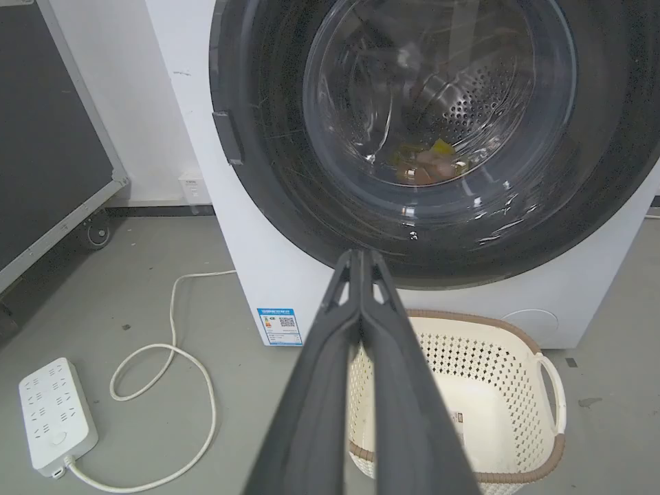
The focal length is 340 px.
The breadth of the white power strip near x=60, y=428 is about 11.1 centimetres.
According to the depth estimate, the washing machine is 43.3 centimetres from the camera.
